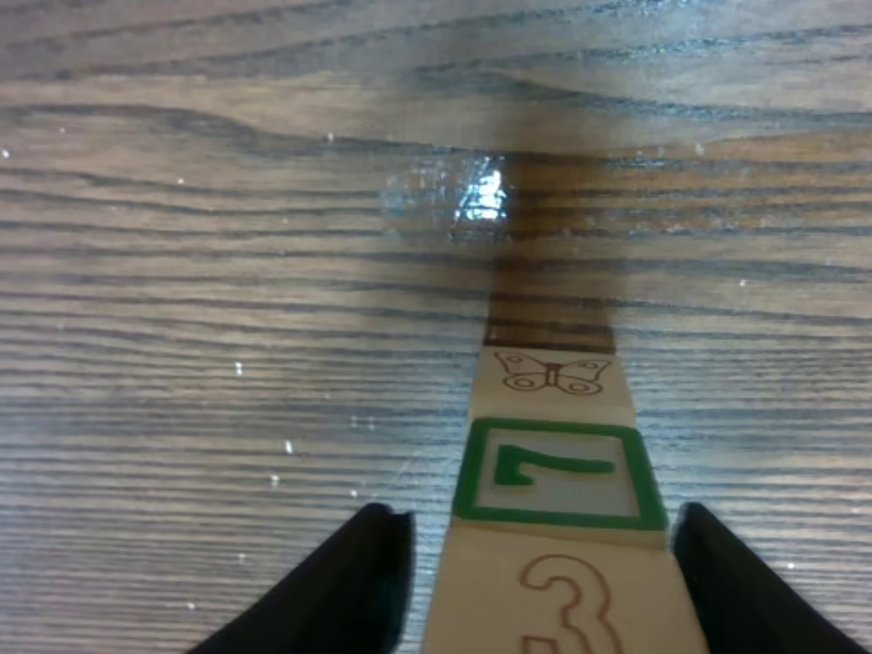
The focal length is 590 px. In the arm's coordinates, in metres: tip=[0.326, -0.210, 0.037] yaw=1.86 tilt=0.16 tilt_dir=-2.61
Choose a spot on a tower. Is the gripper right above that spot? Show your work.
Tower: at (556, 476)
Where the gripper would land: (525, 414)
Error right in the image: about 0.007 m
Error up in the image: about 0.013 m, ignoring height (the point only appears below the landing spot because of the viewpoint)
Image right, in the arm's axes = (cos(yaw), sin(yaw)) = (cos(1.86), sin(1.86)) = (-0.285, 0.958)
Image up, in the arm's axes = (-sin(yaw), cos(yaw)) = (-0.958, -0.285)
Move = error right * image right + error up * image up = 0.007 * (-0.285, 0.958) + 0.013 * (-0.958, -0.285) = (-0.014, 0.003) m
New position = tip + move = (0.326, -0.210) + (-0.014, 0.003) = (0.312, -0.207) m
Length of the move = sqrt((-0.014)^2 + 0.003^2) = 0.014 m
Lined up (within 0.02 m)? 0.014 < 0.02, so yes
